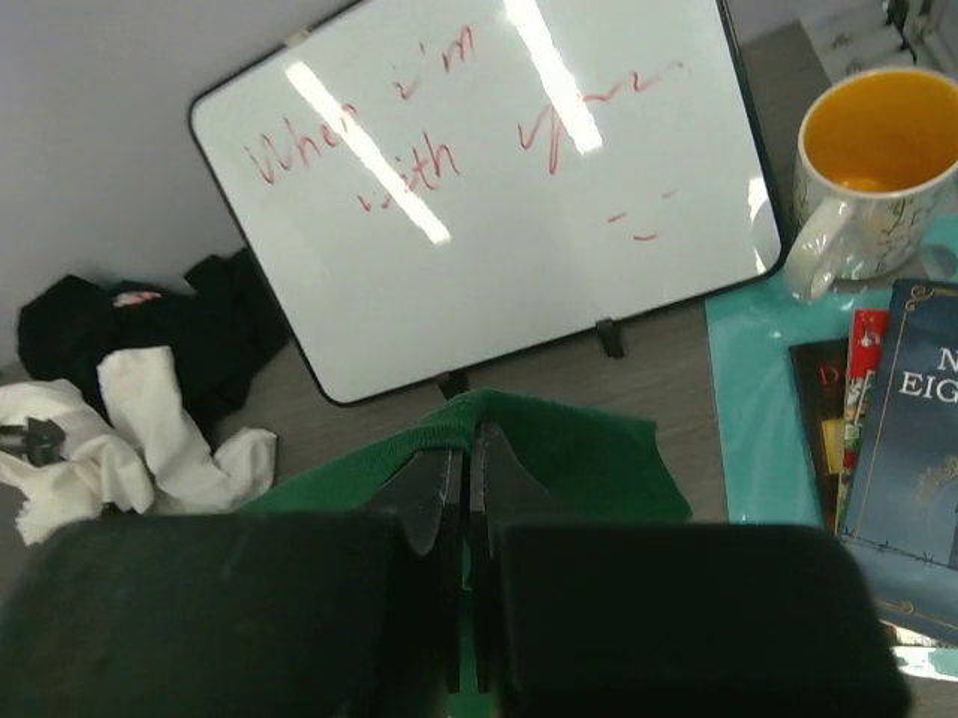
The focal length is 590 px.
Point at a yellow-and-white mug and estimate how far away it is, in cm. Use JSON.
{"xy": [876, 168], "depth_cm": 40.9}
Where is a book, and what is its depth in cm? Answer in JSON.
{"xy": [900, 527], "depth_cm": 33.6}
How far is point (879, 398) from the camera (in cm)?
36.0
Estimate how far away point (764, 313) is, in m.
0.45
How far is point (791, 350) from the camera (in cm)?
42.1
